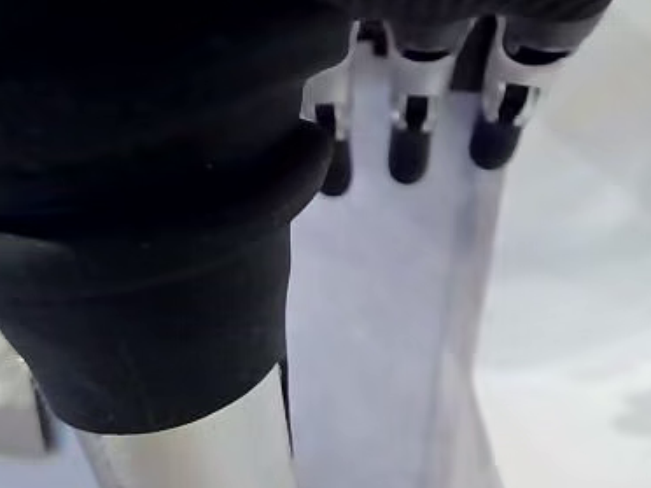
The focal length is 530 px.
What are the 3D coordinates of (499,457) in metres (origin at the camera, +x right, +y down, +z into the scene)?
(0.069, 0.084, 0.205)

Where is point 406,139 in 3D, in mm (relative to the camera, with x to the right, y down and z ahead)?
(24, -30, 151)

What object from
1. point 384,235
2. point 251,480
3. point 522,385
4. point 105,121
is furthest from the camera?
point 384,235

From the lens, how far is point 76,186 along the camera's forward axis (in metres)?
0.05

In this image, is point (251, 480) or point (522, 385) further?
point (522, 385)

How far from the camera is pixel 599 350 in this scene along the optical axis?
21.7 centimetres

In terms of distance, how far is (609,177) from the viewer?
197 mm

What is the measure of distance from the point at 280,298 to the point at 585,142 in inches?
6.85

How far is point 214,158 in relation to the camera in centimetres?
5.4

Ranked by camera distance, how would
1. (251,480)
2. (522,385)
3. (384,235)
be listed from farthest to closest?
(384,235) > (522,385) > (251,480)

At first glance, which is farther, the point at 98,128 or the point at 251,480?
the point at 251,480

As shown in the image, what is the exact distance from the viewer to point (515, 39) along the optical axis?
10.3 centimetres

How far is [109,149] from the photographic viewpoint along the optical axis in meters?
0.05

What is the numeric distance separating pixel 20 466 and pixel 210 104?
51.3 centimetres

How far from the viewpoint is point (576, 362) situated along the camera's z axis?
0.724ft

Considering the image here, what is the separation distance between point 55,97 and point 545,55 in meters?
0.10

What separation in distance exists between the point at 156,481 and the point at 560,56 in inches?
4.28

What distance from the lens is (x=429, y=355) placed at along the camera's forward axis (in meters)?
0.36

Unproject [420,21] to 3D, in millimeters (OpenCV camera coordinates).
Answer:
(15, -36, 83)

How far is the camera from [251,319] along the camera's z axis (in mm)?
62

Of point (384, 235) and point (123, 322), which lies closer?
point (123, 322)

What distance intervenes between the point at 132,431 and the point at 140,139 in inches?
1.34

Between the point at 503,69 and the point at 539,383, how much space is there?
0.16m
